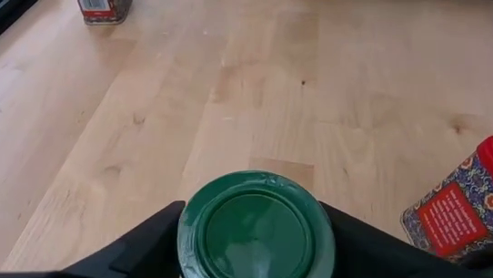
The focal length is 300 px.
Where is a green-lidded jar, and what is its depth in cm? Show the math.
Location: (256, 245)
Endpoints: (177, 249), (335, 249)
Span in pixels = 335 - 177 = 158 px
Physical span ~ 4.2 cm
Distance from the camera = focal length * physical span / span in pixels = 300 * 4.2 / 158 = 8.0 cm
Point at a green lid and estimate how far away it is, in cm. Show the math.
Location: (198, 239)
Endpoints: (176, 249), (336, 249)
Span in pixels = 336 - 176 = 160 px
Physical span ~ 4.3 cm
Distance from the camera = focal length * physical span / span in pixels = 300 * 4.3 / 160 = 8.1 cm
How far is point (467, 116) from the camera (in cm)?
24.6
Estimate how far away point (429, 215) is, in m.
0.168
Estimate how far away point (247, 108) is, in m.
0.255
